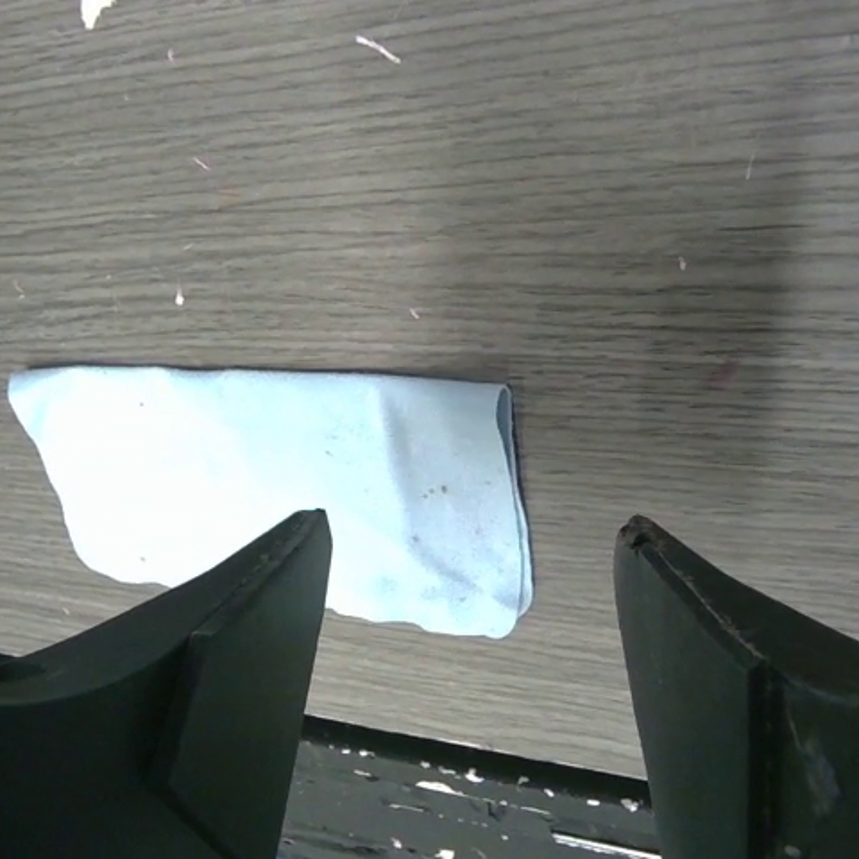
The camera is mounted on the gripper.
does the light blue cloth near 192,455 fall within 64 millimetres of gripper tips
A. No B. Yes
A.
